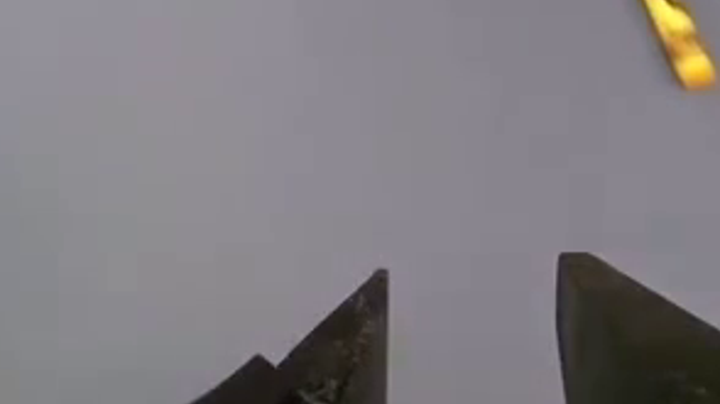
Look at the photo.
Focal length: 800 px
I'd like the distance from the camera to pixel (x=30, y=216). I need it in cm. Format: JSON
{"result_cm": 18.8}
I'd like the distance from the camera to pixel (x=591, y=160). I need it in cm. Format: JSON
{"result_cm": 20.1}
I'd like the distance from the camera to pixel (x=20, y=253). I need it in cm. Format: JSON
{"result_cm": 18.6}
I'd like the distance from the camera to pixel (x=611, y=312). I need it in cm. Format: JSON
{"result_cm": 8.5}
